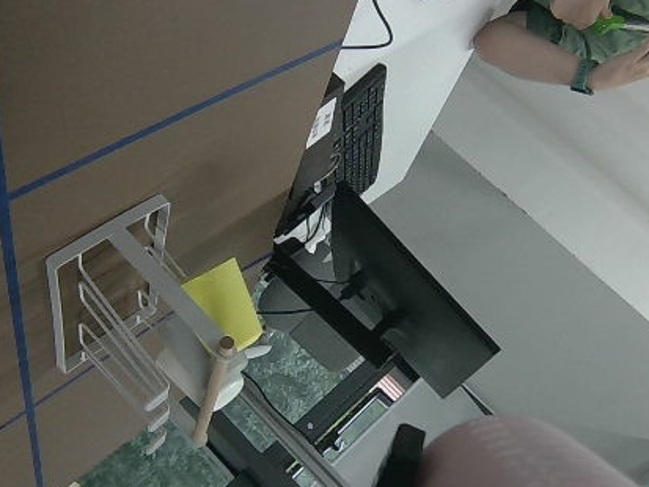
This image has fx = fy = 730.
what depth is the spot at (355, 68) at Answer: About 44.6 in
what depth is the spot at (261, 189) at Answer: About 36.0 in
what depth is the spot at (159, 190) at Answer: About 28.5 in
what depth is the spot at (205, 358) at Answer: About 28.5 in
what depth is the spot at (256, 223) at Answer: About 38.8 in
